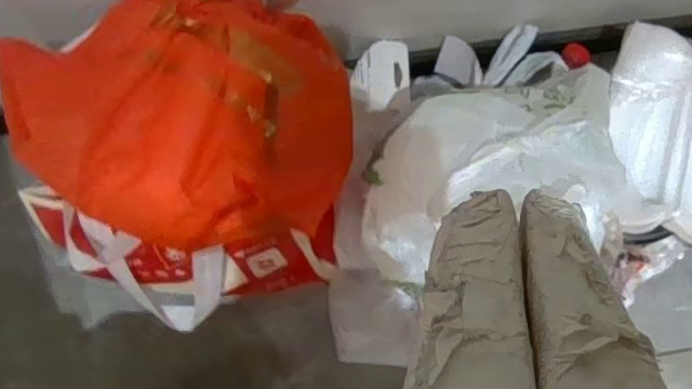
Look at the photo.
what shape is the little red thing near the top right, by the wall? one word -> Round
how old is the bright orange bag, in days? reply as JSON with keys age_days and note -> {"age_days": null, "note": "can't tell the bag's age from a photo"}
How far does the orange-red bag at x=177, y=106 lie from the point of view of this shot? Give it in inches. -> 20.5 in
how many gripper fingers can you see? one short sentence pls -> There are two gripper fingers in view.
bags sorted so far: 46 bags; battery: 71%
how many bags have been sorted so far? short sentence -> 46 bags have been sorted so far.
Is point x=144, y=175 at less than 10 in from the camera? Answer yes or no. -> no
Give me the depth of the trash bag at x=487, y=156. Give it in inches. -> 18.2 in
